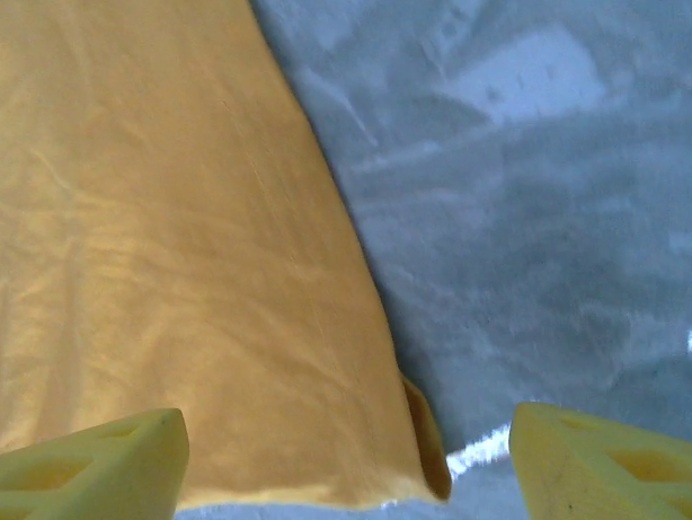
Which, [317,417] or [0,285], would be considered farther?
[0,285]

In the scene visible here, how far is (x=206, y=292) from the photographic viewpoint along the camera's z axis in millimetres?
149

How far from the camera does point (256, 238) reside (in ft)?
0.450

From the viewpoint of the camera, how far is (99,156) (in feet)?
0.529

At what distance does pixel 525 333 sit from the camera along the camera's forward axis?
4.36 inches

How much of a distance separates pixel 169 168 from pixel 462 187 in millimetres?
97

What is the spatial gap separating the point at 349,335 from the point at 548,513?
6.6 cm

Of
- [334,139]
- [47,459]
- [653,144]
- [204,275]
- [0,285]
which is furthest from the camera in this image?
[0,285]

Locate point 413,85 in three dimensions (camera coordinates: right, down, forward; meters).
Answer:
(0.017, -0.045, 0.112)

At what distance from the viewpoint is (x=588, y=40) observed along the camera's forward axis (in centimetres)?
9.5

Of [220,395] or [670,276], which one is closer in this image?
[670,276]

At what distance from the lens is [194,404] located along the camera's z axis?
6.26 inches

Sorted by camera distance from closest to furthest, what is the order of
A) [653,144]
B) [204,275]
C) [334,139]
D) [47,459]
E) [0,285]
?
[47,459] < [653,144] < [334,139] < [204,275] < [0,285]

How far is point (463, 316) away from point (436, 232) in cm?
2.3

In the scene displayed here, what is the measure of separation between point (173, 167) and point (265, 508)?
0.124m

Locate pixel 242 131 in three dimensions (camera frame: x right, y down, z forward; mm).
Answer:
(-31, -39, 133)

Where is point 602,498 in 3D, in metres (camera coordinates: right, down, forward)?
(0.037, 0.035, 0.064)

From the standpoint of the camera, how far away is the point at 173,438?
8.8 cm

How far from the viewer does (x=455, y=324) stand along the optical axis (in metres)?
0.118

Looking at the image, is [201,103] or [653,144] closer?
[653,144]

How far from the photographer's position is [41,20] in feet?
0.533

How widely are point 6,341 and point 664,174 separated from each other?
0.260 meters

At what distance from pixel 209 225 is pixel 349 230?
5.0cm
